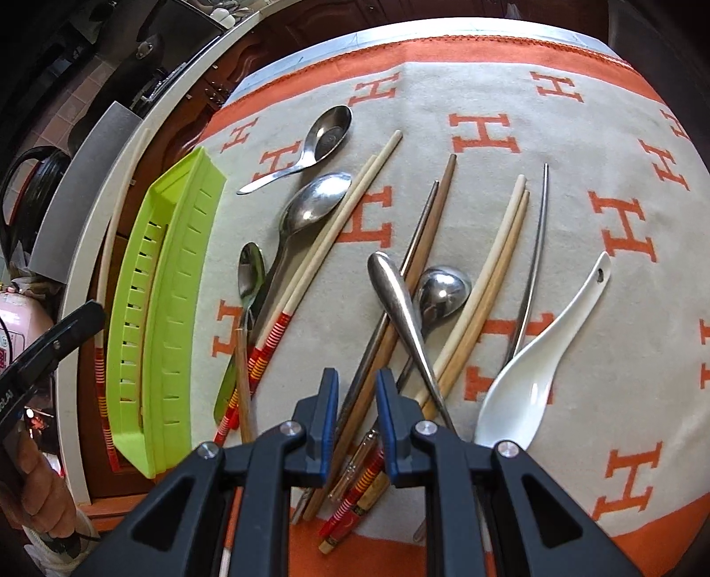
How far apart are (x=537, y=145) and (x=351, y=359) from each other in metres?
0.184

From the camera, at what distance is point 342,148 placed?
18.5 centimetres

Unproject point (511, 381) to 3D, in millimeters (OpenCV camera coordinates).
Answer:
(66, 32, 99)

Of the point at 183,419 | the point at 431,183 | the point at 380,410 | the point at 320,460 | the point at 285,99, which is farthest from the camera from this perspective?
the point at 285,99

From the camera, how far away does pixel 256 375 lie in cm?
15.8

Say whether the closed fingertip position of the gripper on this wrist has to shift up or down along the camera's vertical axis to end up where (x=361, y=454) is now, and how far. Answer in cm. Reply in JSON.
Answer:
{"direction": "down", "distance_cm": 3.9}

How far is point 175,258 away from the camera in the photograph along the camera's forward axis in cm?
18.2

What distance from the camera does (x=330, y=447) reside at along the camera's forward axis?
0.078m

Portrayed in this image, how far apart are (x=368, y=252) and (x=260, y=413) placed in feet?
0.395

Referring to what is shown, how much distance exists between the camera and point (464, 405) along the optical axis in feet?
0.378

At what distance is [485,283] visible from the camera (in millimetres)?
122

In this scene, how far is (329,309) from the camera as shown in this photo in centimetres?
15.5

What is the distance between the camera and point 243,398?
5.97 inches

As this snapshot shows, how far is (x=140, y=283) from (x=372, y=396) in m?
0.280

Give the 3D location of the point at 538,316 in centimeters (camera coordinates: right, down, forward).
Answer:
(8.9, 0.5, 11.1)

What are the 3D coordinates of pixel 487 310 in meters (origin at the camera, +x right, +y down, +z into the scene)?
(0.062, 0.003, 0.119)

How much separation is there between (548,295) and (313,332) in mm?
130

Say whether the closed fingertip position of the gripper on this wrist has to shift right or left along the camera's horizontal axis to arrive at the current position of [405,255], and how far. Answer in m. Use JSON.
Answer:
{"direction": "right", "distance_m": 0.025}

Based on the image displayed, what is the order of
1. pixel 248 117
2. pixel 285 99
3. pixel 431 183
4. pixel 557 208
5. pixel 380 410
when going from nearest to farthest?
pixel 380 410 → pixel 557 208 → pixel 431 183 → pixel 285 99 → pixel 248 117

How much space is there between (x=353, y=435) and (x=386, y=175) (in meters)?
0.159

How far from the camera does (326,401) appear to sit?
9.4 centimetres

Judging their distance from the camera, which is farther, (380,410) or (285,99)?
(285,99)

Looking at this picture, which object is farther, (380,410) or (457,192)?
(457,192)

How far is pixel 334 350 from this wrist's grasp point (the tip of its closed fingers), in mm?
25

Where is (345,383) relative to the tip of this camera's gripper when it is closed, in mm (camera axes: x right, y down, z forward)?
(-7, 5, 11)

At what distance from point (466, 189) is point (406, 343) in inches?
3.81

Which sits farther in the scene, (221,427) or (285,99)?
(285,99)
